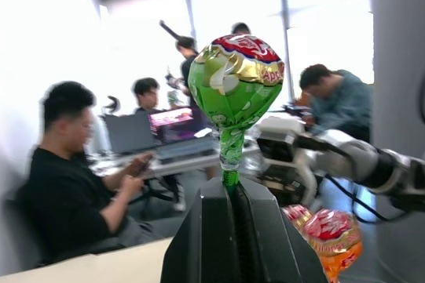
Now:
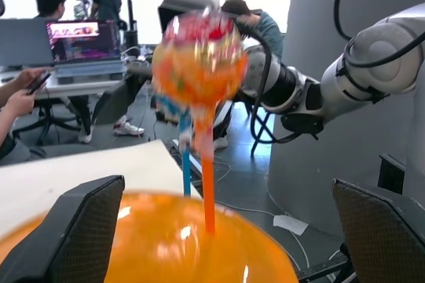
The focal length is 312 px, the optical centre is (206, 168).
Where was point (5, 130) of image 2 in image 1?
[123, 211]
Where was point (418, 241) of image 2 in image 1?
on the gripper
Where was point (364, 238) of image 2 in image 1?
on the gripper
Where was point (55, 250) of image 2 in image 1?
on the gripper
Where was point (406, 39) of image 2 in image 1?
out of view
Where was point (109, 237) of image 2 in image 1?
on the gripper
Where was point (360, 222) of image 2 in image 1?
on the gripper
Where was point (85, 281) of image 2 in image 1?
on the gripper
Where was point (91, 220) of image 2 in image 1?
on the gripper
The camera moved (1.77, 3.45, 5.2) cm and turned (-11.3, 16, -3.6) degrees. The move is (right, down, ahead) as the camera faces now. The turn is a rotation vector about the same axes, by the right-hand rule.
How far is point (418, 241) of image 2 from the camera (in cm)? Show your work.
In image 1: it moves with the camera, so can't triangulate
Depth ≈ 6.5 cm
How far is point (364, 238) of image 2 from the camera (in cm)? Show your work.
In image 1: it moves with the camera, so can't triangulate
Depth ≈ 8.4 cm
